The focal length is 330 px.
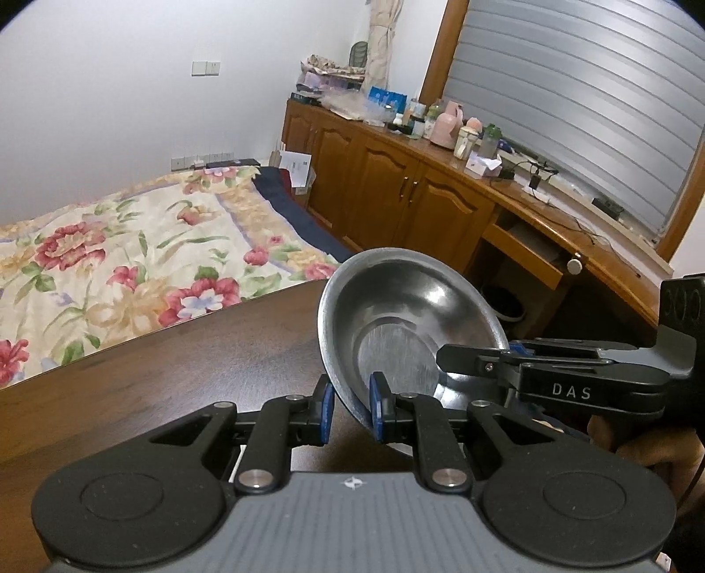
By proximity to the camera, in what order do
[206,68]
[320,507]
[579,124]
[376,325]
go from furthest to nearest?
[206,68] → [579,124] → [376,325] → [320,507]

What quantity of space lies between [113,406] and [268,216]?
89.2cm

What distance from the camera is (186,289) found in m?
0.696

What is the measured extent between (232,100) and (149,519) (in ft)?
7.038

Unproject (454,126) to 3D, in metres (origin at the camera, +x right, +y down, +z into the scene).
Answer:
(0.454, -0.821, 1.297)

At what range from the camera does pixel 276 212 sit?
104.4cm

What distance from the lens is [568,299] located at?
55.0 centimetres

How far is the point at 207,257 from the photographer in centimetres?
79.0

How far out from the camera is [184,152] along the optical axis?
163.5cm

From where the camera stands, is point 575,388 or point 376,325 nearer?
point 575,388

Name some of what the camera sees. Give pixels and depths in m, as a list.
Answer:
- floral cover (132,247): 0.747 m
- open drawer (529,251): 1.010 m
- dark wooden table (198,362): 0.264 m
- shiny steel bowl (410,318): 0.225 m

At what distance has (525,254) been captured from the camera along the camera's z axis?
1.025 metres

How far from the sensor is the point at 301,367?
29.2 centimetres

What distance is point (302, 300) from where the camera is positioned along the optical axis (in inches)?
13.95

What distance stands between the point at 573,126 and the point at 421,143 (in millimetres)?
743

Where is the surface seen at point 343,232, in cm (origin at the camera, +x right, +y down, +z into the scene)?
(-6.8, -39.7, 176.8)

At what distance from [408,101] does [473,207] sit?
3.062 ft

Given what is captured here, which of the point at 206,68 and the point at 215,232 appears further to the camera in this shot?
the point at 206,68
